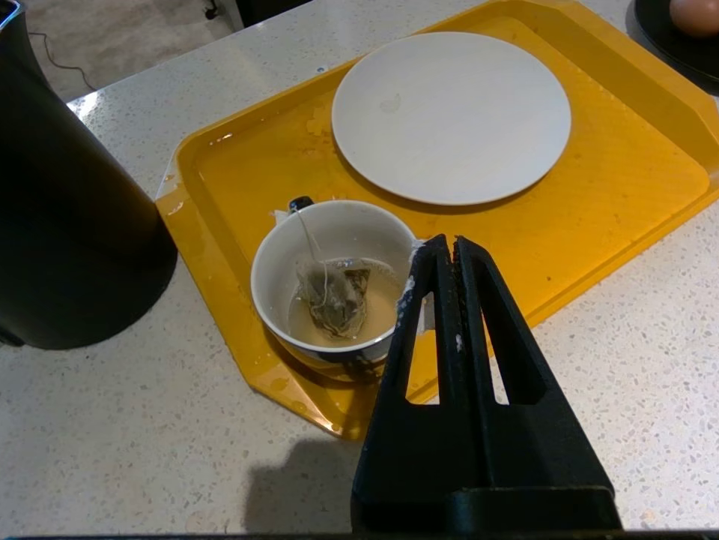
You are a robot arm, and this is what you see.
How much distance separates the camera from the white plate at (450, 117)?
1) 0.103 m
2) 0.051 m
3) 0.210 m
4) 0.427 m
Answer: 4
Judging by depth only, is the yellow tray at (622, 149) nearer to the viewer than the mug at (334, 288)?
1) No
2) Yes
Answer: 1
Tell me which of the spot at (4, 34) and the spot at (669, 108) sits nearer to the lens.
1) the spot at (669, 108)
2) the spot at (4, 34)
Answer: 2
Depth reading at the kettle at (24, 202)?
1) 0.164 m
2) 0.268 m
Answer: 2
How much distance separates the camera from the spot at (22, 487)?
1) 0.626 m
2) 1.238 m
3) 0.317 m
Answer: 3
